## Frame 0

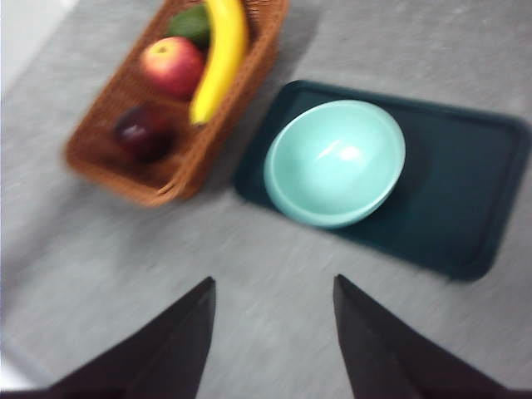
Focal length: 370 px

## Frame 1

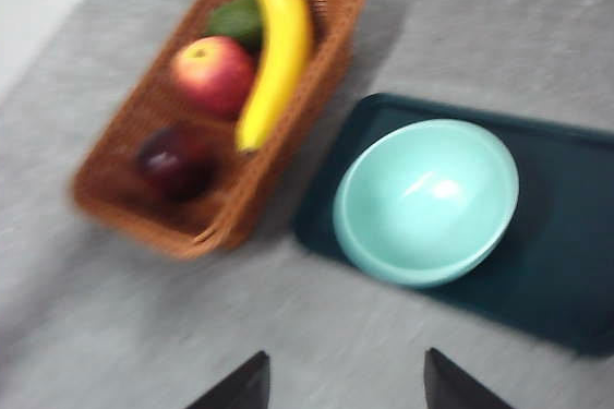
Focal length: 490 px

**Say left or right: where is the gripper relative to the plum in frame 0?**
right

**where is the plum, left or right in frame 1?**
left

